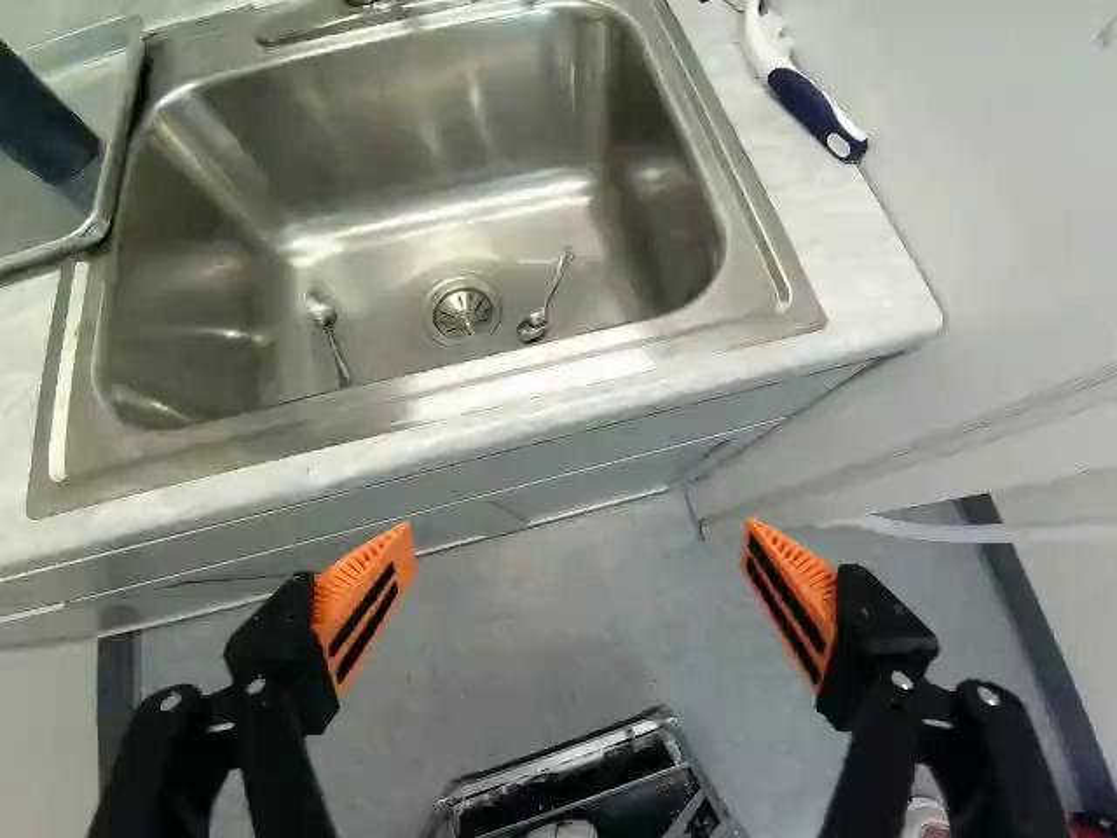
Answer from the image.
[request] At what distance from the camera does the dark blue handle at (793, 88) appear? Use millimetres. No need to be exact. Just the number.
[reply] 371
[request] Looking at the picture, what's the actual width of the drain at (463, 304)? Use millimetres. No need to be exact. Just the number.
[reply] 93
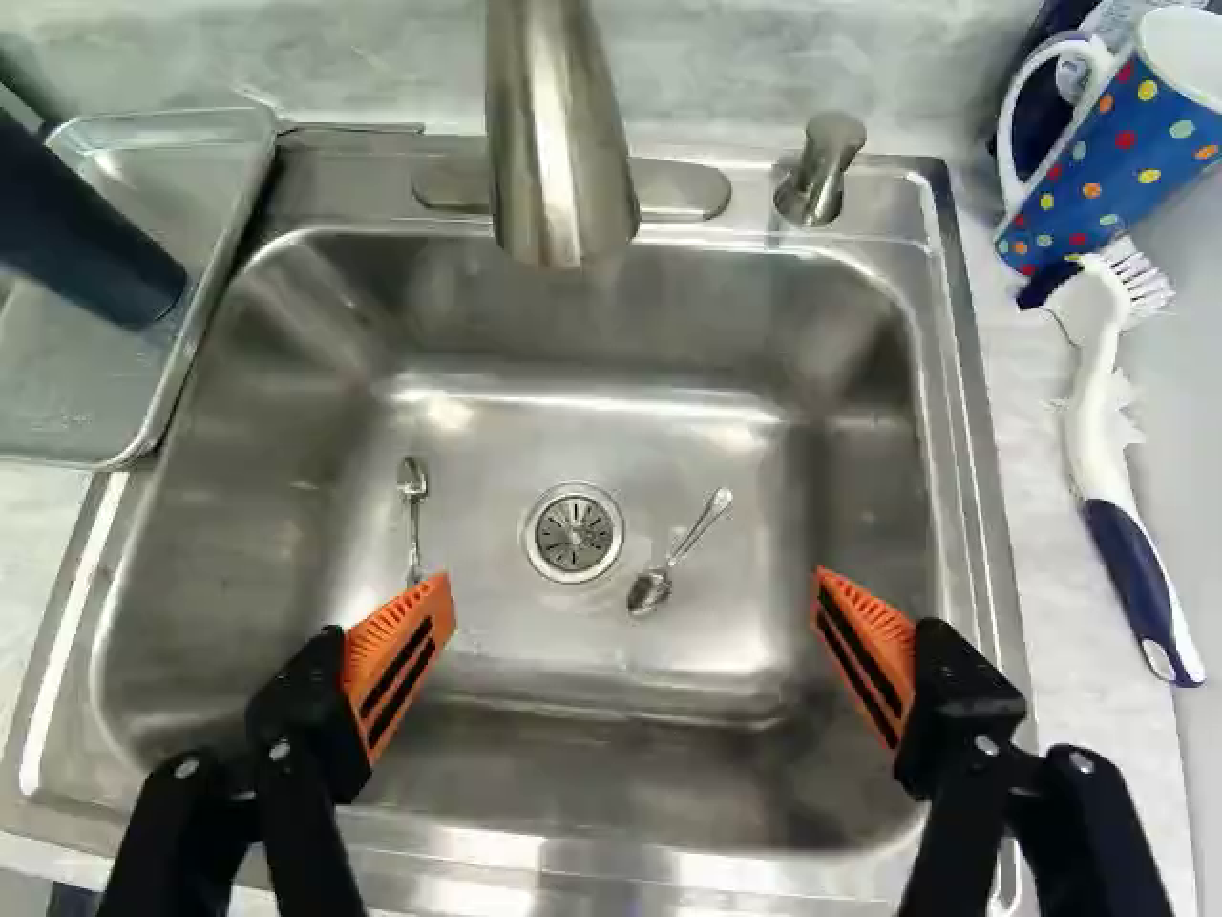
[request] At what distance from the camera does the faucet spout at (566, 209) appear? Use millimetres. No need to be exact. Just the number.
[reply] 148
